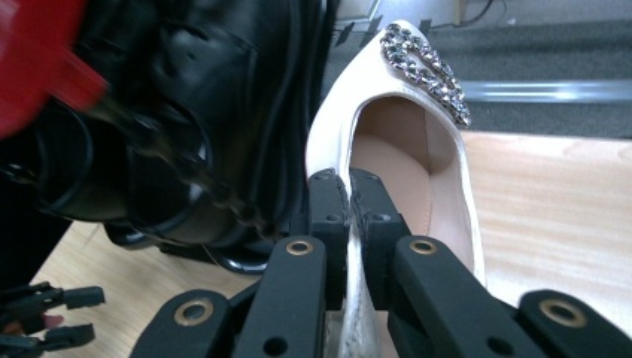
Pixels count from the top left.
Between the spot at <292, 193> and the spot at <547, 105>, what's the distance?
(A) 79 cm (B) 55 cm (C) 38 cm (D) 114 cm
(D) 114 cm
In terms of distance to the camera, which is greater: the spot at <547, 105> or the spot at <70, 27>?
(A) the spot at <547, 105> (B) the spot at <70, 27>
(A) the spot at <547, 105>
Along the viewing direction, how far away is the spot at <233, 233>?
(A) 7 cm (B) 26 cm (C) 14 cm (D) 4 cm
(B) 26 cm
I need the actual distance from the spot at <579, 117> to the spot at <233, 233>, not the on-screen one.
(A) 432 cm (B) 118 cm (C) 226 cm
(B) 118 cm
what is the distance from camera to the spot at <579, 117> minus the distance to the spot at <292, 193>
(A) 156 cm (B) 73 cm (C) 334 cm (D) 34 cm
(B) 73 cm
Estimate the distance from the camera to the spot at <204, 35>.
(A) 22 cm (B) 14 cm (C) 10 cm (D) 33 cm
(A) 22 cm
